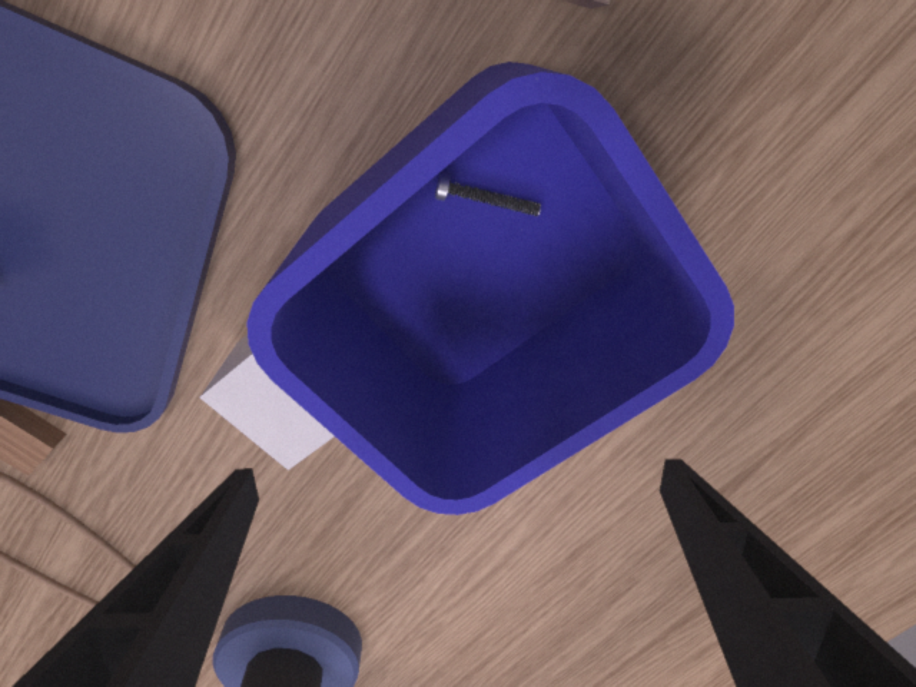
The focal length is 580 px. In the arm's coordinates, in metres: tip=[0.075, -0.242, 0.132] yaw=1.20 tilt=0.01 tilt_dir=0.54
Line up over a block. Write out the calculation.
Block: at (25, 437)
Spot straight below the gripper: (451, 266)
Error right in the image ≈ -0.211 m
Error up in the image ≈ -0.079 m
Image right, in the arm's axes = (cos(yaw), sin(yaw)) = (cos(1.20), sin(1.20)) = (0.362, 0.932)
Image up, in the arm's axes = (-sin(yaw), cos(yaw)) = (-0.932, 0.362)
Move = error right · image right + error up · image up = -0.211 · (0.362, 0.932) + (-0.079) · (-0.932, 0.362) = (-0.003, -0.225) m
New position = tip + move = (0.075, -0.242) + (-0.003, -0.225) = (0.072, -0.467) m
Length of the move = √((-0.003)² + (-0.225)²) = 0.225 m
Lined up before moving (within 0.02 m)? 0.225 ≥ 0.02, so no
